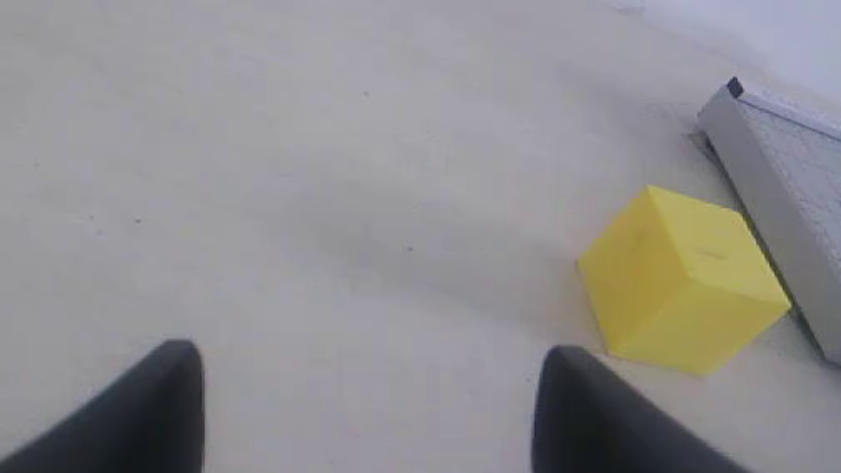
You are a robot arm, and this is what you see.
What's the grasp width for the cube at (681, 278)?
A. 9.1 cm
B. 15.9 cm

A

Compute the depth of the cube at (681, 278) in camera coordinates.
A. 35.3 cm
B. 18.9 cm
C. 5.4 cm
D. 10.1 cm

A

